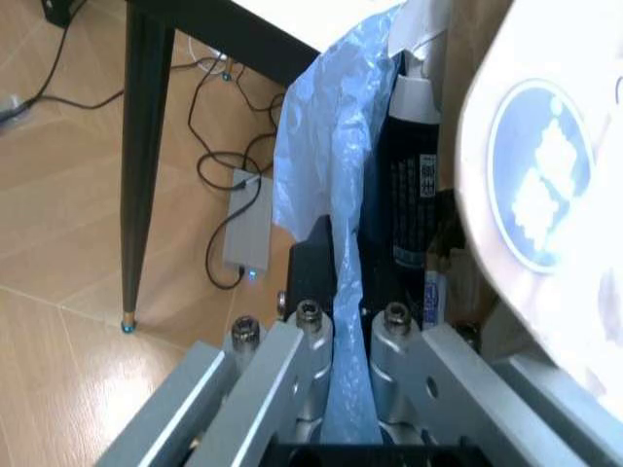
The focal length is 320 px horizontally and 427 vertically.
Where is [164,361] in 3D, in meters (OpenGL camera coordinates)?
(-0.362, -0.229, -0.778)

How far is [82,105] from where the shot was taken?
940mm

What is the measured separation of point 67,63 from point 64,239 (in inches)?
18.52

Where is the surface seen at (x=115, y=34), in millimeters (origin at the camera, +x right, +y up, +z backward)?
(-673, 533, -1074)

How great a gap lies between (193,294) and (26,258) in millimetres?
392

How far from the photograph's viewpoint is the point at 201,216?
37.42 inches

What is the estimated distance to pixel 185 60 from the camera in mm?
1141

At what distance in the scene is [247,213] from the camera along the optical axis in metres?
0.986

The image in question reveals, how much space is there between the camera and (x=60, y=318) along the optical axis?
2.409 ft

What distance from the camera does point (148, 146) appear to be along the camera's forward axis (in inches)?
16.40

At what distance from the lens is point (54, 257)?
773mm

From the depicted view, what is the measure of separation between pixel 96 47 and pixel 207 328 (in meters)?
0.813

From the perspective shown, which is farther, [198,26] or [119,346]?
[119,346]

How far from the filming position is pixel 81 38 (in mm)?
1021

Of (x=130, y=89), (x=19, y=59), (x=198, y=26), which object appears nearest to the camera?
(x=198, y=26)

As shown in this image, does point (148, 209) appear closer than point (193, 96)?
Yes

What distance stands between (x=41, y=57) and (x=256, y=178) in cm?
70.5
